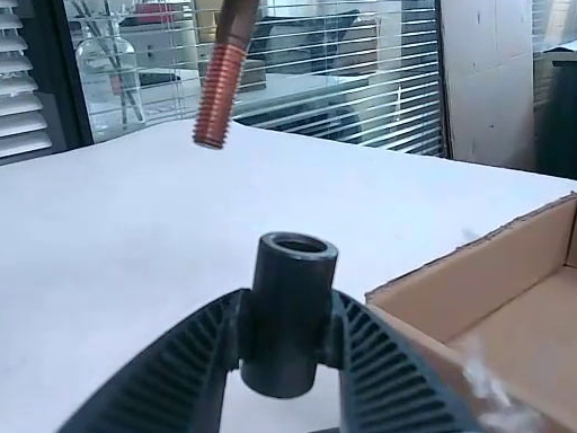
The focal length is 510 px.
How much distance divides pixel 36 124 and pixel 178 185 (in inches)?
12.10

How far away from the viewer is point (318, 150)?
516 millimetres

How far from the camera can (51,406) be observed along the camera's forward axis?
20.1 cm

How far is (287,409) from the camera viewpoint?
19.1 centimetres

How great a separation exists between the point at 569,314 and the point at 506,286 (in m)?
0.03

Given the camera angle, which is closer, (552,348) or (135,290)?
(552,348)

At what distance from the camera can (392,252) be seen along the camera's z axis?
305mm

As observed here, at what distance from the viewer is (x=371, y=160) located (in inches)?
18.67

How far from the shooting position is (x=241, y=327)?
0.376 feet

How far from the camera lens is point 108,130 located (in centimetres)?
71.6

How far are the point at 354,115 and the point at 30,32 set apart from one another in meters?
0.66

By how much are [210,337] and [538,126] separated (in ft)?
5.06

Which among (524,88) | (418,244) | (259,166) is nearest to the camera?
(418,244)

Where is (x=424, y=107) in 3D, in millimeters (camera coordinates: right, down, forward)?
(317, -254, 1186)

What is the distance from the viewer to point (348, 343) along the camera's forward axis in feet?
0.34

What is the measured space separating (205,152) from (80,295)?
275mm

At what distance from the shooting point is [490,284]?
0.23 meters

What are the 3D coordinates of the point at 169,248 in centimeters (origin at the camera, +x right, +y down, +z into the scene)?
(-7.6, 2.1, 32.6)

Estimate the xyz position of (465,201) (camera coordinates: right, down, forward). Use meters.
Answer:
(0.130, -0.011, 0.371)

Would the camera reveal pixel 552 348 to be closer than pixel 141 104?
Yes

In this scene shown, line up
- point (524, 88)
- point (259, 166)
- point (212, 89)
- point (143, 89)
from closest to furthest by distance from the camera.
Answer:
point (212, 89) → point (259, 166) → point (143, 89) → point (524, 88)

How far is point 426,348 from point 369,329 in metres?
0.06

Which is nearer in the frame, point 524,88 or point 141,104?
point 141,104
